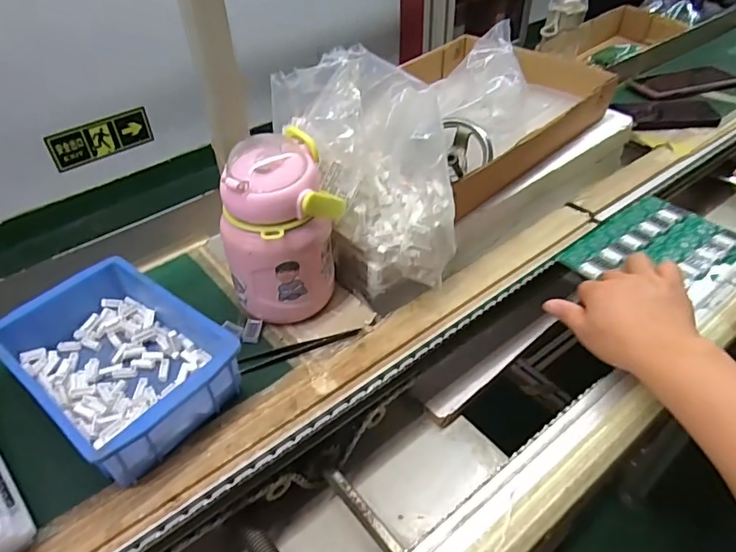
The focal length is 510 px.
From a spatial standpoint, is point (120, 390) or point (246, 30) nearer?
point (120, 390)

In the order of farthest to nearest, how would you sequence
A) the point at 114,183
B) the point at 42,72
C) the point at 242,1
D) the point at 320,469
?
the point at 114,183 > the point at 42,72 > the point at 242,1 > the point at 320,469

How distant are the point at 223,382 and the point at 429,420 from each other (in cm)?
23.8

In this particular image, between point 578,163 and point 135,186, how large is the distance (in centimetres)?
188.6

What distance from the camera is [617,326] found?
41.8 cm

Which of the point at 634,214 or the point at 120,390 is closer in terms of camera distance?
the point at 120,390

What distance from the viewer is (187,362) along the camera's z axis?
44.8 centimetres

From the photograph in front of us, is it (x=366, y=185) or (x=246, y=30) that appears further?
(x=246, y=30)

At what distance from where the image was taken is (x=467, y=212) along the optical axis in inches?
21.85

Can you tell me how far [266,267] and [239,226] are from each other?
42mm

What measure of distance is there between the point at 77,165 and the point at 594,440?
6.667ft

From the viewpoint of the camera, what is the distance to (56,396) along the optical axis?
42.1 centimetres

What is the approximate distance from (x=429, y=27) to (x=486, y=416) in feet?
2.81

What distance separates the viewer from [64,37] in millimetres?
1684

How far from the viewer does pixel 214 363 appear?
0.39m

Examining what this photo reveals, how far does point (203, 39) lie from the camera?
575 millimetres

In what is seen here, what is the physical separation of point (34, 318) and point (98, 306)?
5.7cm

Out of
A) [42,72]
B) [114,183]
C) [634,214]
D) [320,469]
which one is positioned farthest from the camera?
[114,183]

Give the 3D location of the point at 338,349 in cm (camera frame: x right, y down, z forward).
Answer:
(-2.8, 6.8, 47.0)

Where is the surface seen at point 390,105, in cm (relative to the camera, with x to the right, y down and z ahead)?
(1.9, -15.3, 46.1)

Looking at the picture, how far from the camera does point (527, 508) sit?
36.2cm

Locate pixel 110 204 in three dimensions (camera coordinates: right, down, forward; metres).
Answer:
(-1.049, -0.289, 2.031)

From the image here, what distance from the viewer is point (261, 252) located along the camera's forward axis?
1.420ft
